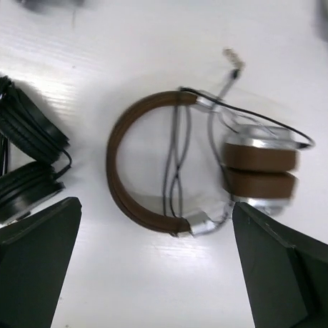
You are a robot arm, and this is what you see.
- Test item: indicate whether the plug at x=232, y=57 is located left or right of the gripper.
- The plug at x=232, y=57? right.
